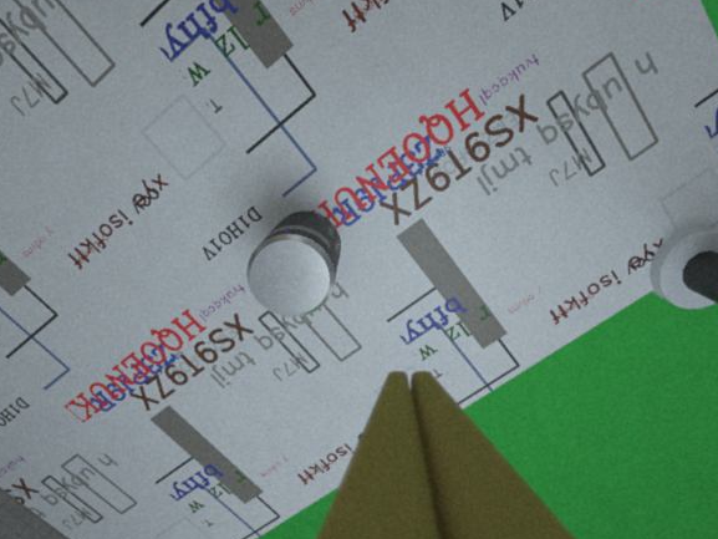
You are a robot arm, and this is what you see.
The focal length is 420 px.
<question>How far away from the viewer does the can at (x=295, y=265) sit?</question>
<answer>About 34.9 cm from the camera.</answer>
<question>Tell me how far into the scene point (x=408, y=240) sits, measured from the camera.</question>
<answer>It's 45.4 cm away.</answer>
<question>what is distance of point (x=30, y=142) to the camera</question>
<answer>That's 42.8 cm.</answer>
<question>Tell me the distance from the viewpoint to point (x=426, y=337).</question>
<answer>49.1 cm or so.</answer>
